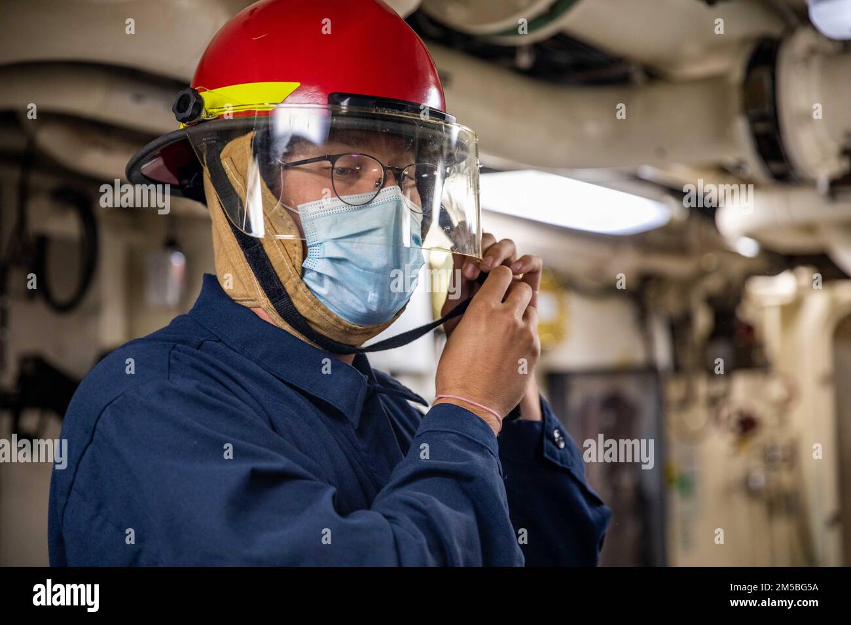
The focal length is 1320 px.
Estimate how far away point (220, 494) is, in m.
0.970
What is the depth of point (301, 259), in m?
1.142
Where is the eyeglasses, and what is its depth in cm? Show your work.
Pixel: (369, 176)
Edge pixels: (281, 166), (436, 181)
Span in pixels = √((436 - 281)² + (181 - 166)²) = 156 px
True span ≈ 13.4 cm
Distance from the camera = focal length × true span / span in pixels = 1320 × 13.4 / 156 = 113.4 cm
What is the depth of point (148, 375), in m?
1.046
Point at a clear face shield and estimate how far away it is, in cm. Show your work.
Pixel: (345, 176)
Edge pixels: (196, 153), (477, 194)
Span in pixels = √((477 - 196)² + (194 - 153)²) = 284 px
True span ≈ 24.4 cm
Distance from the camera = focal length × true span / span in pixels = 1320 × 24.4 / 284 = 113.4 cm
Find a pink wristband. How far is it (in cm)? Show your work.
Pixel: (474, 404)
Edge pixels: (439, 395), (501, 419)
Span in pixels = √((501 - 439)² + (419 - 395)²) = 66 px
True span ≈ 5.6 cm
Distance from the camera = focal length × true span / span in pixels = 1320 × 5.6 / 66 = 112.0 cm
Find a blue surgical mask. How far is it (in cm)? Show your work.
Pixel: (363, 255)
Edge pixels: (360, 325), (366, 194)
Span in pixels = √((366 - 360)² + (325 - 194)²) = 131 px
True span ≈ 11.3 cm
Distance from the camera = focal length × true span / span in pixels = 1320 × 11.3 / 131 = 113.9 cm
